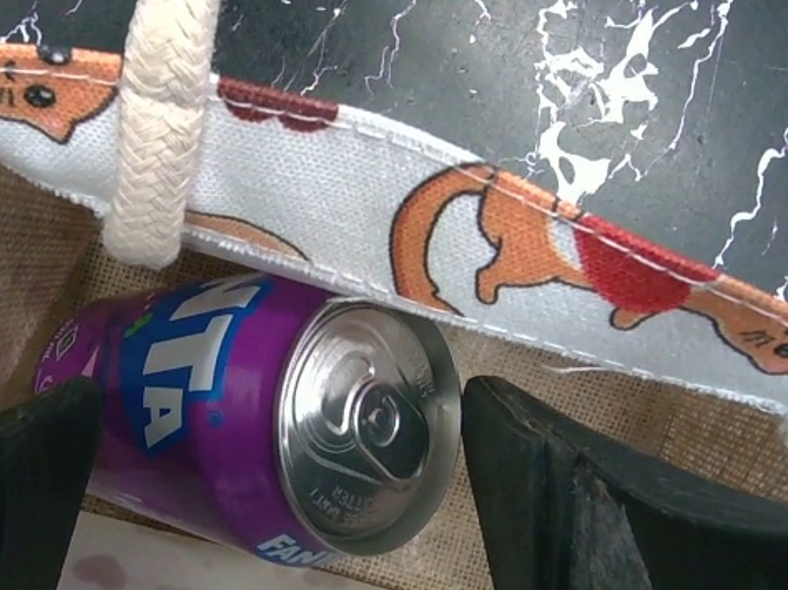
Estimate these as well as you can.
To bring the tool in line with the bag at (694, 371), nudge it right.
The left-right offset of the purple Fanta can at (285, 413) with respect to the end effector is 0.002 m right.
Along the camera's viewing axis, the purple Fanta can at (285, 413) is 0.120 m out.
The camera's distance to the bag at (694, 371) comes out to 0.105 m.
